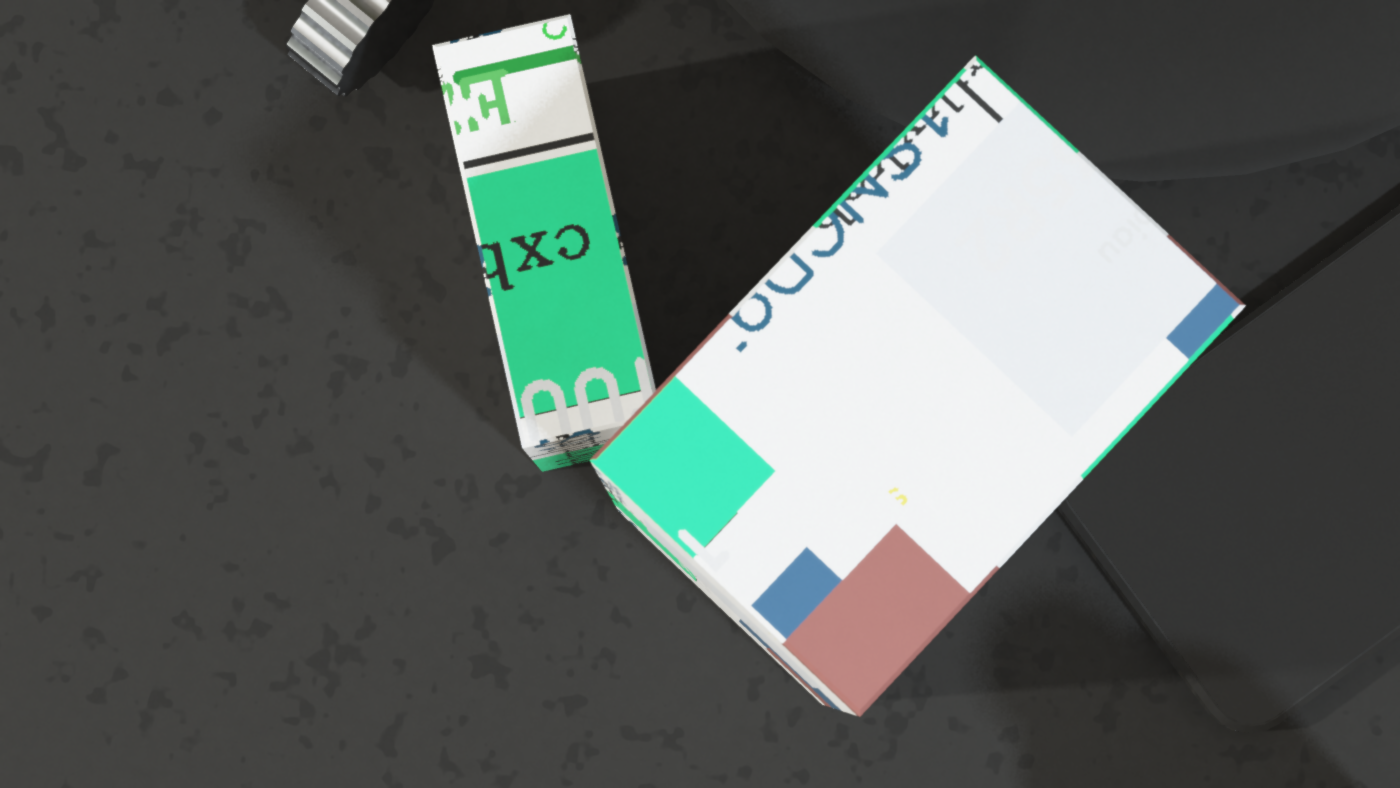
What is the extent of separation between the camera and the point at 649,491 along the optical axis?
490 millimetres

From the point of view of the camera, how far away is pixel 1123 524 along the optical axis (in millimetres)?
643

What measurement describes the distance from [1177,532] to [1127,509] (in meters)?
0.01

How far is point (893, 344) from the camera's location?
492 millimetres

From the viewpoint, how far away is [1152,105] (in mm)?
645

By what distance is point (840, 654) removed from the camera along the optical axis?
0.49 meters

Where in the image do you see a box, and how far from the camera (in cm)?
(912, 390), 49.1 cm

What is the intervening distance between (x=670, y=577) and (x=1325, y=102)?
178 mm

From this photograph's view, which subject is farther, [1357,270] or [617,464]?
[1357,270]

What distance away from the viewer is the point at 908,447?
1.608ft

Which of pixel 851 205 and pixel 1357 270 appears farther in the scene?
pixel 1357 270

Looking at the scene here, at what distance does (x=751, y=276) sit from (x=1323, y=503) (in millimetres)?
136

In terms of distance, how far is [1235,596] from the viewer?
0.64 meters

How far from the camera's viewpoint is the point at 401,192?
2.162 feet

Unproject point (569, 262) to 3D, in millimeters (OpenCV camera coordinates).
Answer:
(-26, -26, 585)

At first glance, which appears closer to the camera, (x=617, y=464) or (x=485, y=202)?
(x=617, y=464)

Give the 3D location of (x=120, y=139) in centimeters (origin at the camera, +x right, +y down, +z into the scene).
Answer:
(-13.1, -5.7, 66.0)

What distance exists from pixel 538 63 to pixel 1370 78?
0.19m
